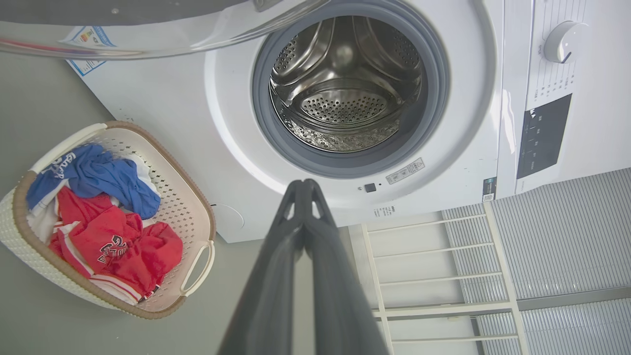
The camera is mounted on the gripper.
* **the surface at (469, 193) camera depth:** 514 millimetres
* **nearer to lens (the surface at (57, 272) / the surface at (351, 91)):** The surface at (57, 272)
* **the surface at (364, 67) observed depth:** 752 millimetres
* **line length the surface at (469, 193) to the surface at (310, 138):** 365 millimetres
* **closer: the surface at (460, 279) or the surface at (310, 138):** The surface at (310, 138)
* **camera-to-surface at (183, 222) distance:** 533 millimetres
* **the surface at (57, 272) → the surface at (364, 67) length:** 812 millimetres
